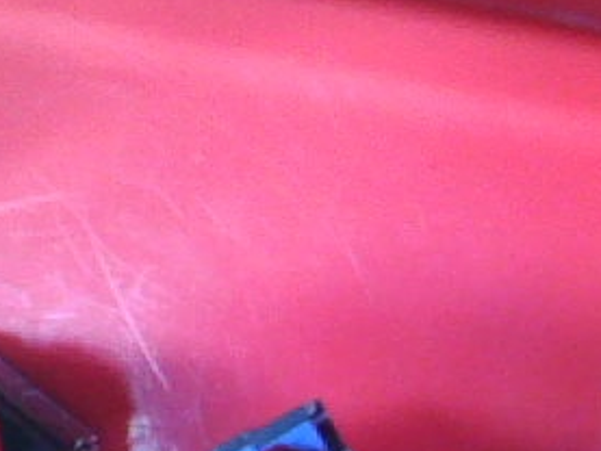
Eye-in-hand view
1. How far back from the lens is the spot at (487, 428) (meters)?
0.209
2. Kindly provide the distance between the spot at (267, 33) and the spot at (181, 417). [meters]
0.080
3. What's the spatial distance between the spot at (456, 70) and the spot at (487, 428) (meters)?
0.073
4. The spot at (181, 417) is how far from the camera (meters)?
0.205
5. Let me know the depth of the spot at (5, 356). [meters]
0.205
6. Work out how far the spot at (456, 70) is from the camera's viewpoint. [meters]
0.221
7. Report the point-to-point distance between the spot at (5, 356) and the spot at (189, 181). [meters]
0.050
8. What's the distance from my viewpoint to the spot at (189, 181) (meters)?
0.214
